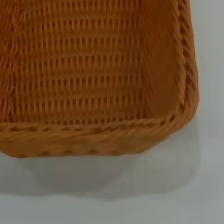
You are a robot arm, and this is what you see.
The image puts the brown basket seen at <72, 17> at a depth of 24.4 inches.
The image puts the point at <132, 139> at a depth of 18.5 inches.
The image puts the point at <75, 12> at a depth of 24.5 inches.
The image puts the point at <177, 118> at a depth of 17.8 inches.
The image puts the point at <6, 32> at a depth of 23.6 inches.
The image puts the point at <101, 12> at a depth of 24.4 inches.
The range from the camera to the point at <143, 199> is 20.5 inches.
